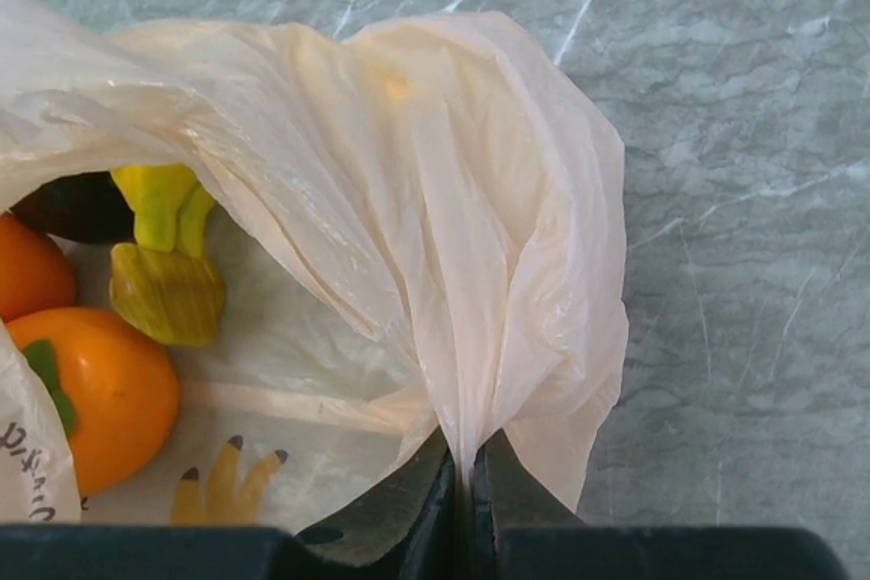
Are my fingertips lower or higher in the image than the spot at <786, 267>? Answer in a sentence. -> In the image, the fingertips appear lower than the spot at <786, 267>.
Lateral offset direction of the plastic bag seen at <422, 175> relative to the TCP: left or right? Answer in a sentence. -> To bring the tool in line with the plastic bag seen at <422, 175>, nudge it left.
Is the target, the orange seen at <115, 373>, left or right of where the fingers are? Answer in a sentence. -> From the hand's current position, the orange seen at <115, 373> is to the left.
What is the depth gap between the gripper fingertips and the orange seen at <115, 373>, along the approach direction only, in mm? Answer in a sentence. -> Ignoring sideways offset, the orange seen at <115, 373> is ahead of the fingertips along the gripper's axis by 71 mm.
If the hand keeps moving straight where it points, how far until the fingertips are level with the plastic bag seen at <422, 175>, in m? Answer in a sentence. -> Depth-wise, along the approach, the plastic bag seen at <422, 175> lies in front of the fingers by 0.064 m.
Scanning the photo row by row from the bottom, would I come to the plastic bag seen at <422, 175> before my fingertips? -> No.
